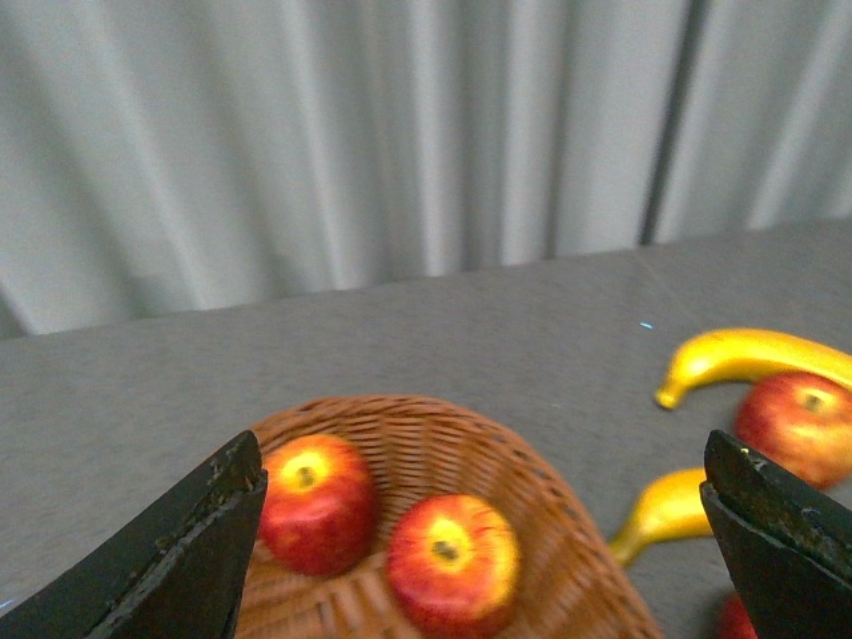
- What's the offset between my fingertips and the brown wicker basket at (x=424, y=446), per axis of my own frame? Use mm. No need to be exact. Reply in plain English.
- Approximately 10 mm to the left, 163 mm down and 175 mm forward.
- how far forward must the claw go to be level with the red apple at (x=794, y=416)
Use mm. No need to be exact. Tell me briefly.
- Around 173 mm forward.
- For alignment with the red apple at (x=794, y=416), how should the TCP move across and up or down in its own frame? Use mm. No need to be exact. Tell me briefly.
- It's 216 mm to the right and 137 mm down.
